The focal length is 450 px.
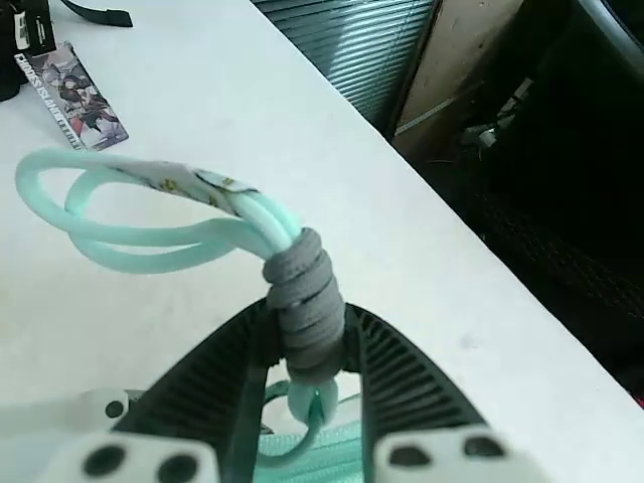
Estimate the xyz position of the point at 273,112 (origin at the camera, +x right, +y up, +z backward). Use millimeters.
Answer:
(-68, 150, -525)

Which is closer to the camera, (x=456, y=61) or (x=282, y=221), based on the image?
(x=282, y=221)

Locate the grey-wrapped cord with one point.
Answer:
[298,288]

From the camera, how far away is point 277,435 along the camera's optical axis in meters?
0.33

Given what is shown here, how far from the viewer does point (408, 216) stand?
495 millimetres

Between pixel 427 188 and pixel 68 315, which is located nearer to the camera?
pixel 68 315

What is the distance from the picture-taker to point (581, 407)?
1.404 ft

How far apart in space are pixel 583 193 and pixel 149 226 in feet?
1.74

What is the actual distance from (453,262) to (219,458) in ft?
1.41

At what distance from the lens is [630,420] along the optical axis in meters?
0.43

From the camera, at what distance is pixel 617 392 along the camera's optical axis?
0.45m

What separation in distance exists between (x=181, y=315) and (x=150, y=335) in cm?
2.8

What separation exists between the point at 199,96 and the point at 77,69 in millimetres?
120

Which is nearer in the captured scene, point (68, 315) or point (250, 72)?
point (68, 315)

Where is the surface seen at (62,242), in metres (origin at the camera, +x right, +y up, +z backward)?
(-0.223, 0.000, -0.378)

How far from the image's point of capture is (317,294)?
0.12 meters

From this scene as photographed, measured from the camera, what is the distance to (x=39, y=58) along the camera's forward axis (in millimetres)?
415

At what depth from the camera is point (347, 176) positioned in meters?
0.50
